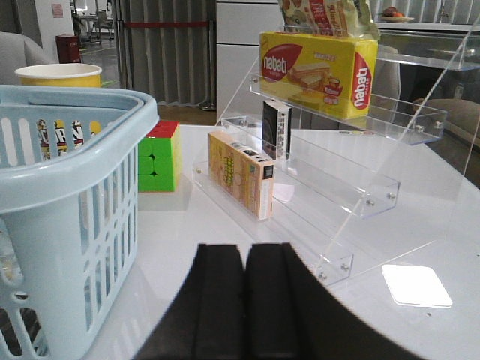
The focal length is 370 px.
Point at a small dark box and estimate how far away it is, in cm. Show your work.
Position in the image: (277, 130)
Edges: (276, 101), (276, 160)
Apparent size = 160 − 101 = 59 px
Actual size ≈ 8.0 cm
Distance = focal length × actual size / apparent size = 370 × 8.0 / 59 = 50.2 cm
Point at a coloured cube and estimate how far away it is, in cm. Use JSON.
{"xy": [159, 157], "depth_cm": 55.8}
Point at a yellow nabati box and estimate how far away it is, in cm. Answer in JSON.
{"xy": [319, 67], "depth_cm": 47.4}
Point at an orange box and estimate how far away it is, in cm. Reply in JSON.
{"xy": [240, 172], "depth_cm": 51.8}
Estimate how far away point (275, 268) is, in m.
0.10
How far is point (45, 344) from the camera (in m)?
0.27
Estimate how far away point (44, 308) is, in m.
0.25
